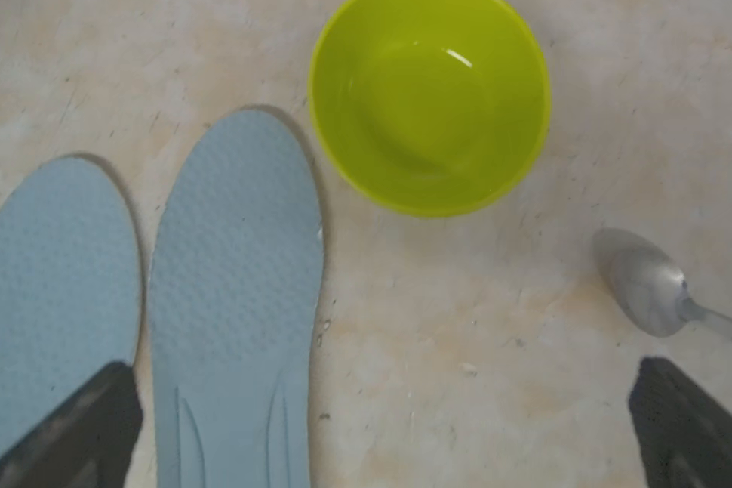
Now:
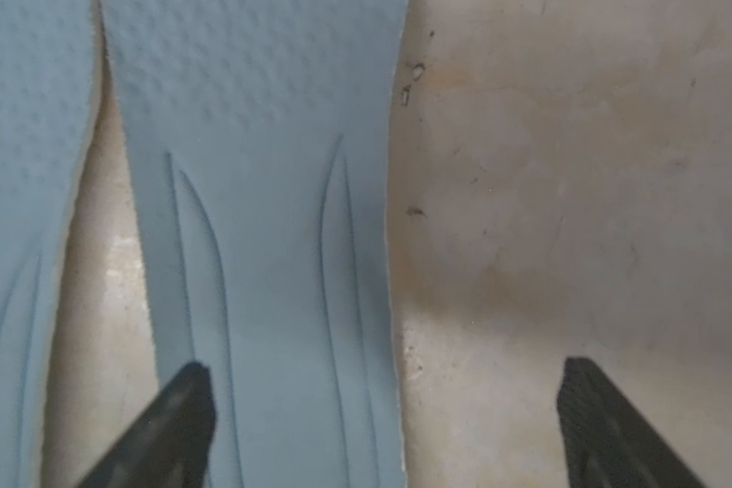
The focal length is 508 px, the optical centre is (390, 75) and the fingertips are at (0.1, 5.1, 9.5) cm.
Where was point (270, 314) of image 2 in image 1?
out of view
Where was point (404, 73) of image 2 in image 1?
[319, 326]
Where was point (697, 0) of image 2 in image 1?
[473, 277]
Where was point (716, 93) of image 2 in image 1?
[487, 328]
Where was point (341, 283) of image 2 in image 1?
[280, 471]
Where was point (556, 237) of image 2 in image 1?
[408, 425]
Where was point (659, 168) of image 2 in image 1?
[461, 376]
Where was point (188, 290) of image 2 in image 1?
[181, 482]
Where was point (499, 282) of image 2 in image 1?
[376, 460]
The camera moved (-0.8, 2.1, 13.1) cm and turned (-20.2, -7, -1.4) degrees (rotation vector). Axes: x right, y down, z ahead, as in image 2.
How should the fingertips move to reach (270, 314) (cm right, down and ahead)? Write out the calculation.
Match in image 1: out of view, so can't triangulate
Depth: about 13.9 cm
Right of the camera: about -3.3 cm
Down from the camera: about 6.1 cm
From the fingertips = (right, down, depth) - fingertips = (-3.3, 6.1, 13.9) - (0.1, 5.1, 9.5) = (-3.4, 1.0, 4.4) cm
Between the fingers? no
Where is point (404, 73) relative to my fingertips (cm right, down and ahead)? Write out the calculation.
Match in image 1: (319, 326)
Lens distortion: small, but non-square pixels can throw off triangulation
Depth: about 13.6 cm
Right of the camera = (x - centre x) * depth / focal length = (404 - 390) * 13.6 / 508 = 0.4 cm
Down from the camera = (y - centre y) * depth / focal length = (73 - 75) * 13.6 / 508 = -0.1 cm
From the fingertips = (right, down, depth) - fingertips = (0.4, -0.1, 13.6) - (0.1, 5.1, 9.5) = (0.3, -5.2, 4.1) cm
Between the fingers? no
